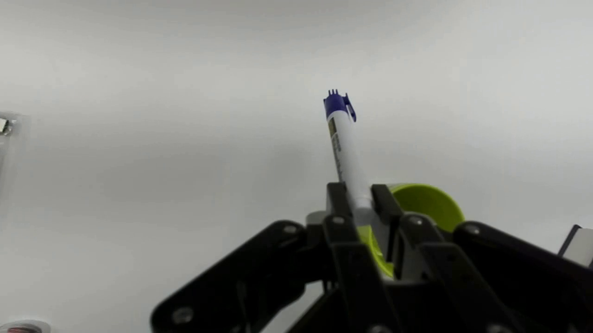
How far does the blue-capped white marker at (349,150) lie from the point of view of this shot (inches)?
7.3

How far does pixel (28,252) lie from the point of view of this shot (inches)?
13.5

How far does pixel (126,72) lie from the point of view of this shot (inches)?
14.1

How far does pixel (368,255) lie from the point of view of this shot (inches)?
3.9

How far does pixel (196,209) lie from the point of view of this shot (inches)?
14.2

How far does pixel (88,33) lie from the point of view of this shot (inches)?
14.1

